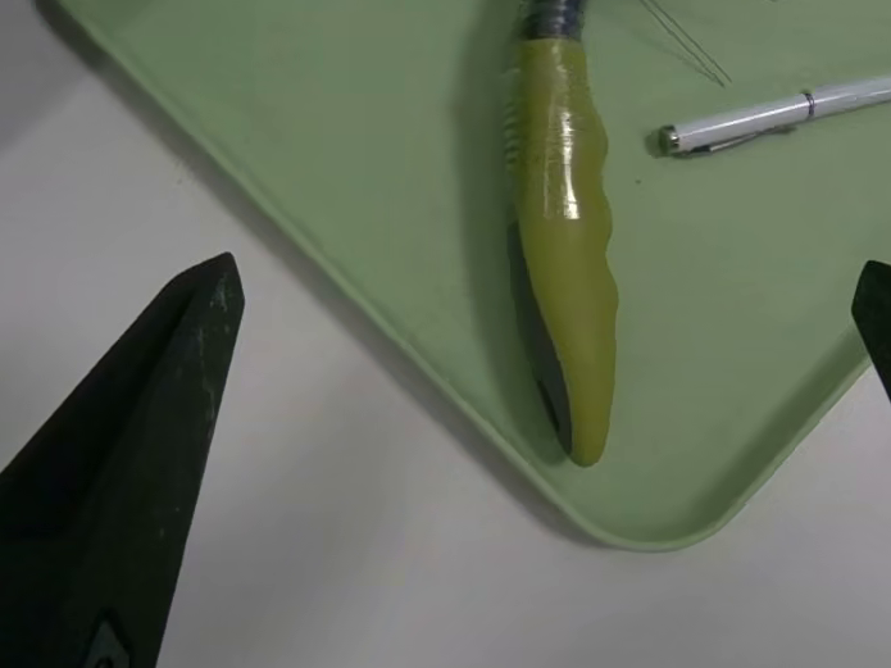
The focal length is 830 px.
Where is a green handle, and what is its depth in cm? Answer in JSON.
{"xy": [564, 214], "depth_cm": 22.2}
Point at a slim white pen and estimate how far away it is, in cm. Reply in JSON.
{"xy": [712, 133], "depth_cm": 25.0}
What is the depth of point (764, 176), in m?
0.256
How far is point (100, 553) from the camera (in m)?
0.075
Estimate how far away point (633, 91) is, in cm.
25.5
